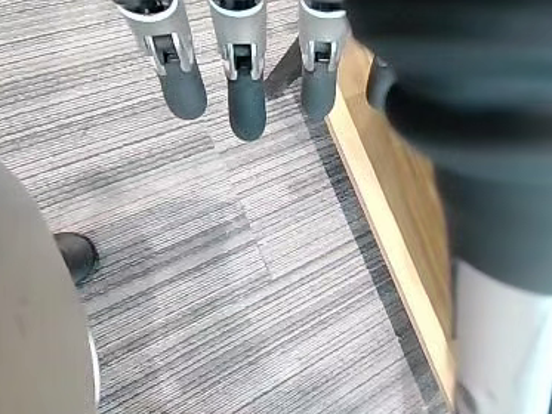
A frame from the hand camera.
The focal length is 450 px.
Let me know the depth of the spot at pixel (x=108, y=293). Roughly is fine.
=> ~53 cm.
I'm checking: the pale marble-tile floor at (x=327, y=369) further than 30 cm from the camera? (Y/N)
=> I can't see the pale marble-tile floor here.
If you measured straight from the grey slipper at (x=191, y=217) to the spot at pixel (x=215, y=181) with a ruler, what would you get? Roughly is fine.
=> I can't find the grey slipper in this picture.
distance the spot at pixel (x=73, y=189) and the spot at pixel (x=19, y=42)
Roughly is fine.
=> ~18 cm.
